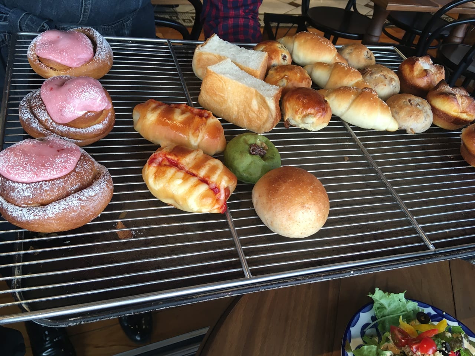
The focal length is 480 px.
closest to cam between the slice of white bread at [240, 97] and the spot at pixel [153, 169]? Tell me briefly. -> The closer one is the spot at pixel [153, 169].
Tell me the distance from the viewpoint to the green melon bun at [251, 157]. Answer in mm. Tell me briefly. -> About 451 mm.
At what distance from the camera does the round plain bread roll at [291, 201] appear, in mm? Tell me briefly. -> About 413 mm.
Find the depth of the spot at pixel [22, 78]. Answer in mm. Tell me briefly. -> Looks like 507 mm.
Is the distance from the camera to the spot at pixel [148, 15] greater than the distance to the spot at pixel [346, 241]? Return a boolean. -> true
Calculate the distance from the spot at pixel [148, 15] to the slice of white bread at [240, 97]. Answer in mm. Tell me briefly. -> Approximately 224 mm.
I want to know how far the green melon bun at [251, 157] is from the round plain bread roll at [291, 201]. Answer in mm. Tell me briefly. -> Around 66 mm.
